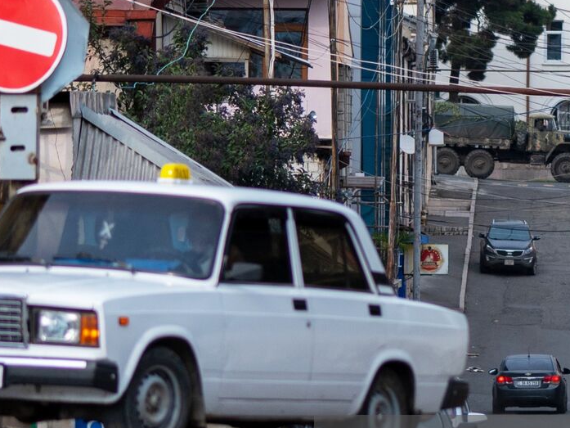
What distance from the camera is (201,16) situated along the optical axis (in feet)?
120

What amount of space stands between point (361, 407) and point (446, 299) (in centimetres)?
4256

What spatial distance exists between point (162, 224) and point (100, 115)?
32.1 ft

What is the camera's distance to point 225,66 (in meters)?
34.8

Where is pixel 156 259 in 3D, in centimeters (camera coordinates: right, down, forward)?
(-68, 24, 848)

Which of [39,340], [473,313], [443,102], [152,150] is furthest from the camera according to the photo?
[443,102]

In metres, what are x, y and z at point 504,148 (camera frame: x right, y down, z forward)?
(10.11, -3.01, 72.92)

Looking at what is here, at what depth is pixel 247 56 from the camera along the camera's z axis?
3549 cm

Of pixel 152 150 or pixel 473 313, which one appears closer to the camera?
pixel 152 150

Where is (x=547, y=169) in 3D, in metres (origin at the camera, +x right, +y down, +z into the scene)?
(12.52, -2.11, 75.68)

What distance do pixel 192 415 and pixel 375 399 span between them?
1.57 metres

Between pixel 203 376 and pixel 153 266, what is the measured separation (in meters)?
0.65

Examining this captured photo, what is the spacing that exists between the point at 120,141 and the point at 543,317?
33.6m

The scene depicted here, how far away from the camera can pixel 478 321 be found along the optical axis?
49.5 metres

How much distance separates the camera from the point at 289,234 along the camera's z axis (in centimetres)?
909

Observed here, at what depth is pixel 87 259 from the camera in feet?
27.9

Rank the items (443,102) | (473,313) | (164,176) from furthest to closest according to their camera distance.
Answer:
(443,102)
(473,313)
(164,176)

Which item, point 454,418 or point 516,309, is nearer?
point 454,418

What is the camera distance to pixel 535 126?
3062 inches

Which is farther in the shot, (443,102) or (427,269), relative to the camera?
(443,102)

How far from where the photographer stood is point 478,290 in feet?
176

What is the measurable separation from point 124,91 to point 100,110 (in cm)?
991

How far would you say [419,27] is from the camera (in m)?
40.2
